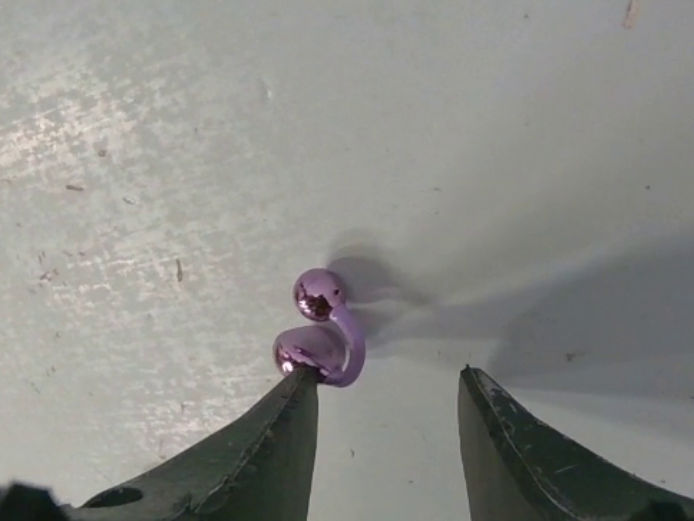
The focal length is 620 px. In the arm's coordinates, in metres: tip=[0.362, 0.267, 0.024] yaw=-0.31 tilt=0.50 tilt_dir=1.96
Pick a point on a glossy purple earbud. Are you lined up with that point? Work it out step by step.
Glossy purple earbud: at (310, 345)
Spot straight below the gripper: (402, 353)
Gap right in the picture ≈ -0.022 m
Gap up in the picture ≈ 0.002 m
Picture right, in the arm's axes = (cos(yaw), sin(yaw)) = (cos(-0.31), sin(-0.31)) = (0.952, -0.305)
Picture up, in the arm's axes = (-sin(yaw), cos(yaw)) = (0.305, 0.952)
Move = gap right · picture right + gap up · picture up = -0.022 · (0.952, -0.305) + 0.002 · (0.305, 0.952) = (-0.020, 0.009) m
Target = tip + move = (0.362, 0.267) + (-0.020, 0.009) = (0.342, 0.276) m
Length of the move = √((-0.020)² + 0.009²) = 0.022 m
Lined up (within 0.02 m)? 0.022 ≥ 0.02, so no
